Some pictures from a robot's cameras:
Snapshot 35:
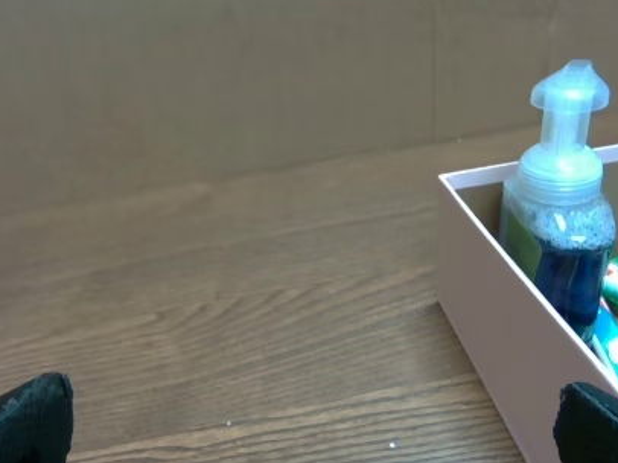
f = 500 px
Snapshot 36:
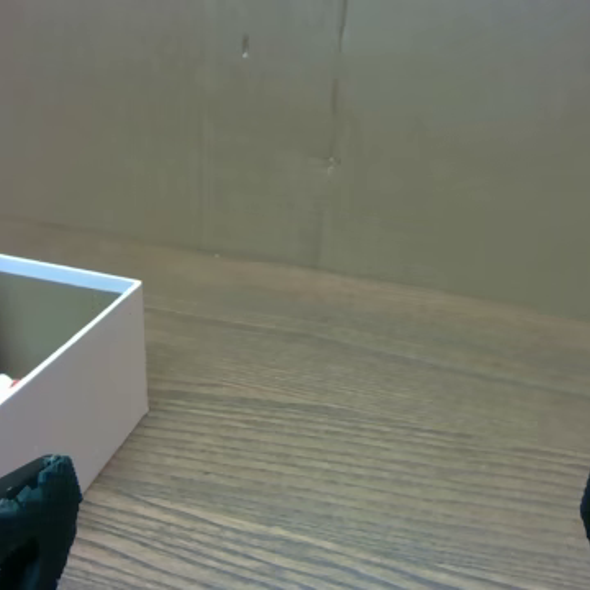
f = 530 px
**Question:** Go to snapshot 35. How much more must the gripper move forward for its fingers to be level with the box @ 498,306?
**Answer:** 13.2 centimetres forward.

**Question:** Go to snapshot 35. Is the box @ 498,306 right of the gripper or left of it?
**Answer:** From what I can see, right.

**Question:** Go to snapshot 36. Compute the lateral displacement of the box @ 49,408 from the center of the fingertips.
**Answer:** Probably 13.5 centimetres to the left.

